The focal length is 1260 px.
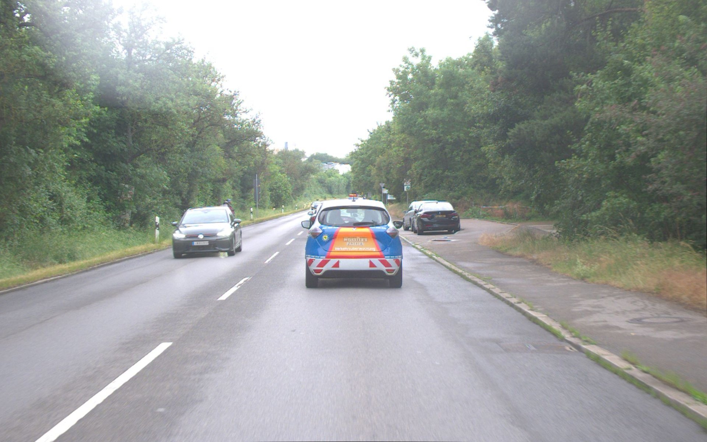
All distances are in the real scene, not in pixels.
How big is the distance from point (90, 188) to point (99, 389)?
1565 inches

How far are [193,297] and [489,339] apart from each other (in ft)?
23.9

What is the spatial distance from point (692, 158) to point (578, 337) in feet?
30.3

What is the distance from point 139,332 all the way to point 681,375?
6944 mm

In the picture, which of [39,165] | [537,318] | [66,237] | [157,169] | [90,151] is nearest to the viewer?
[537,318]

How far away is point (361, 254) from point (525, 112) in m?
13.6

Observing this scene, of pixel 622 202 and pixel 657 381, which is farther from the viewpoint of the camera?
pixel 622 202

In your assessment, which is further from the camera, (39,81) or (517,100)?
(39,81)

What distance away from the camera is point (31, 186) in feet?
115

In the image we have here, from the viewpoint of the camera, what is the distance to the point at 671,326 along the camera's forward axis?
48.0ft

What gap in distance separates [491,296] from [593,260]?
502 cm

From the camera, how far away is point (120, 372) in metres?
11.2

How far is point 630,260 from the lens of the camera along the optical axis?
70.7 feet

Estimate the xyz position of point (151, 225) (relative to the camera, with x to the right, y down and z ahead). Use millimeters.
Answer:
(-8690, 399, 54878)

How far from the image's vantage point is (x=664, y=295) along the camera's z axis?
1815cm

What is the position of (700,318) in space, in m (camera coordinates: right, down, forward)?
(4.19, 1.22, 15.14)

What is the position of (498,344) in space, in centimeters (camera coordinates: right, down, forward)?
(158, 137, 1358)

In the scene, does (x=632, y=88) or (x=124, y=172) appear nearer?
(x=632, y=88)

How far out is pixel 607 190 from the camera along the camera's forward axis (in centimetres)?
2998

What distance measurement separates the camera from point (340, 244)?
20832mm

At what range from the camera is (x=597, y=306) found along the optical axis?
17.1 metres

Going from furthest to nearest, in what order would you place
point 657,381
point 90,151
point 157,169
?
point 157,169 > point 90,151 > point 657,381

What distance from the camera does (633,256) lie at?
70.1 ft
